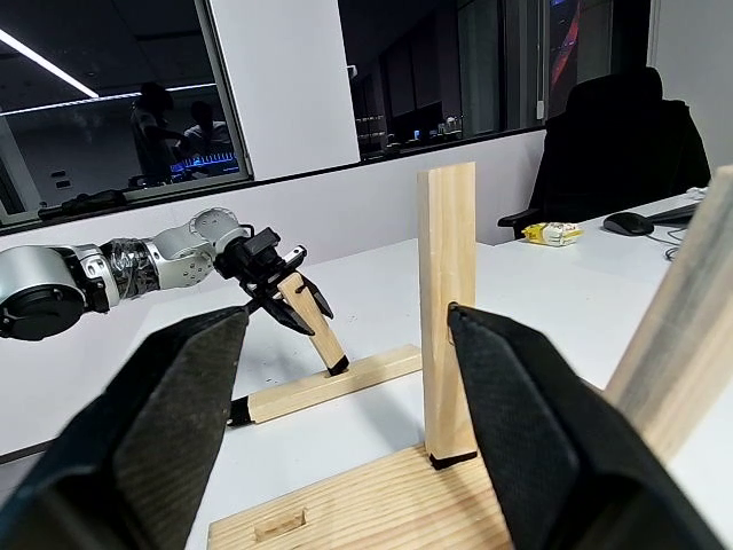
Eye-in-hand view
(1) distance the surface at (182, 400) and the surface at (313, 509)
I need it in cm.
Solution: 22.3 centimetres
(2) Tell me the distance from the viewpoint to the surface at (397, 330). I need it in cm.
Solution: 50.7 centimetres
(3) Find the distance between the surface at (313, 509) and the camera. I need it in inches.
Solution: 9.8 inches
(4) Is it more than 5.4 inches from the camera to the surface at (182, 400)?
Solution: no
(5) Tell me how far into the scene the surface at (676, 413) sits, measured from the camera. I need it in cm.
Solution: 12.0 centimetres
